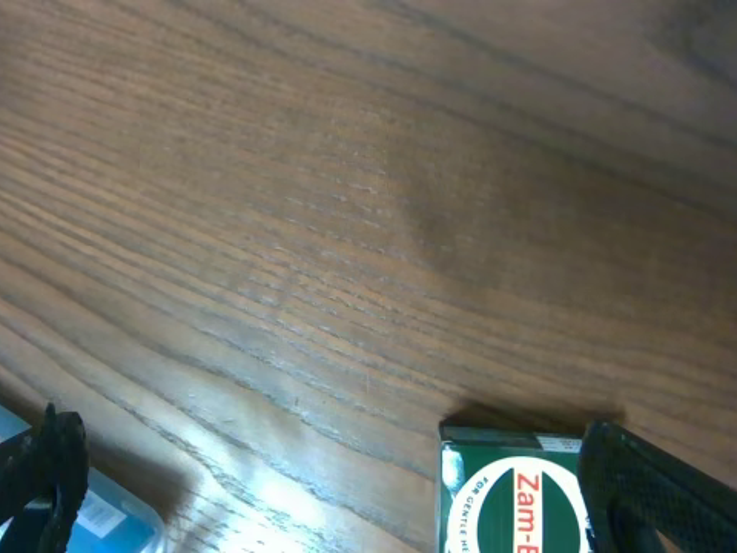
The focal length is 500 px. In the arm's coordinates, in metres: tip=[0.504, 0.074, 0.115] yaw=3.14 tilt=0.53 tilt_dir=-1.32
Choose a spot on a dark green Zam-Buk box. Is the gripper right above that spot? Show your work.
Dark green Zam-Buk box: at (512, 507)
Spot straight below the gripper: (374, 377)
Gap right in the image ~ 0.051 m
Gap up in the image ~ -0.043 m
Image right, in the arm's axes = (cos(yaw), sin(yaw)) = (cos(3.14), sin(3.14)) = (-1.000, 0.002)
Image up, in the arm's axes = (-sin(yaw), cos(yaw)) = (-0.002, -1.000)
Move = gap right * image right + gap up * image up = 0.051 * (-1.000, 0.002) + (-0.043) * (-0.002, -1.000) = (-0.051, 0.043) m
Target = tip + move = (0.504, 0.074) + (-0.051, 0.043) = (0.453, 0.117) m
Length of the move = sqrt((-0.051)**2 + 0.043**2) = 0.067 m
Lined up (within 0.02 m)? 0.067 >= 0.02, so no
